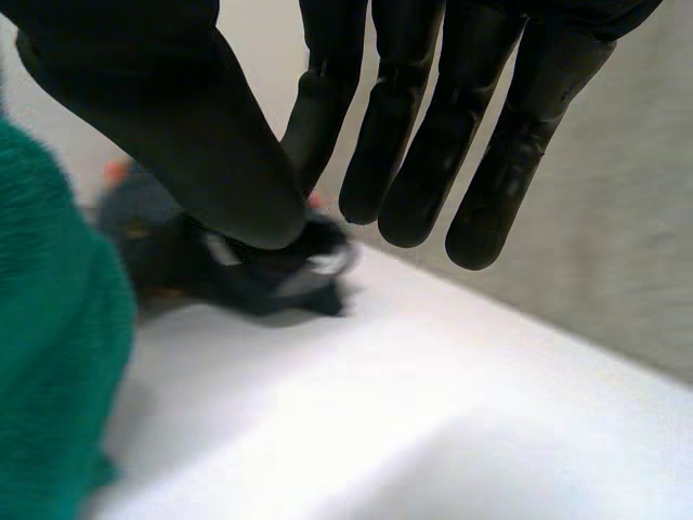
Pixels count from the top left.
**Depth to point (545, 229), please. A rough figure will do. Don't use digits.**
Five hundred eighty-one millimetres.

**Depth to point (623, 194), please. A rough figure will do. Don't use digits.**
Five hundred ten millimetres.

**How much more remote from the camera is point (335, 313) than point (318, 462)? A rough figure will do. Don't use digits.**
Two hundred two millimetres.

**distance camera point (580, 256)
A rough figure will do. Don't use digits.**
Five hundred fifty-one millimetres.

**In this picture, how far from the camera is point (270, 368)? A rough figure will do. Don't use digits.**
Three hundred sixty-three millimetres.

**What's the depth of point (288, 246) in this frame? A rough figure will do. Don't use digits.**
Five hundred eleven millimetres.

